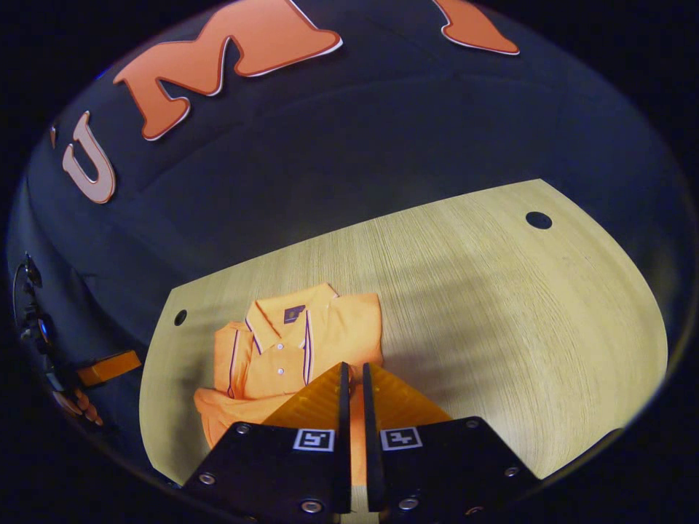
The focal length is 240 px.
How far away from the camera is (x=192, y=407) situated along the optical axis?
25.6cm

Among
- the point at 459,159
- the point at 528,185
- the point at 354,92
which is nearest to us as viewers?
the point at 354,92

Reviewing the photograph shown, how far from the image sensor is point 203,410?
0.228 metres

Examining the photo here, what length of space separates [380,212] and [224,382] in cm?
43.3

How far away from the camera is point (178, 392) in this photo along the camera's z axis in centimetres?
28.6

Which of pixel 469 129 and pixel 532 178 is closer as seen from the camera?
pixel 469 129

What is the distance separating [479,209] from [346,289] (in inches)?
11.95

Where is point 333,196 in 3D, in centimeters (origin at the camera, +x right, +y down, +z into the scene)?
(-2.9, -13.2, 40.2)

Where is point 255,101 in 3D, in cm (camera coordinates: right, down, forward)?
(-13.1, -25.7, 23.2)

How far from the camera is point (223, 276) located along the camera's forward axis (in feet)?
1.672

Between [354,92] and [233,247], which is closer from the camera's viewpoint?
[354,92]

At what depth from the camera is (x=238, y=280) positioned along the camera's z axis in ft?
1.555

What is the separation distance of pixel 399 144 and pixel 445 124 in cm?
8.7

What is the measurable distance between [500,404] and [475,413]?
3.0cm

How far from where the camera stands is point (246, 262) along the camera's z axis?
20.24 inches

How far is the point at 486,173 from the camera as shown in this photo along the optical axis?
367 millimetres

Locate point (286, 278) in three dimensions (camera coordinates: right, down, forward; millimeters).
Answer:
(-118, 34, 425)

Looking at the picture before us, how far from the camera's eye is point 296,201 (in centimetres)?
40.2

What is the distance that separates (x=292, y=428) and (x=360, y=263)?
13.30 inches

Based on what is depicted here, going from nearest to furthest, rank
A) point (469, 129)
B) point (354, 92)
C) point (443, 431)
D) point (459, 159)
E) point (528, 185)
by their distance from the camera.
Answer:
point (443, 431)
point (354, 92)
point (469, 129)
point (459, 159)
point (528, 185)

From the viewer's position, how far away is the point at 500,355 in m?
0.206

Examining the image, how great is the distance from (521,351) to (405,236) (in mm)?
282

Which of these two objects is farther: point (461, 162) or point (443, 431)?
point (461, 162)
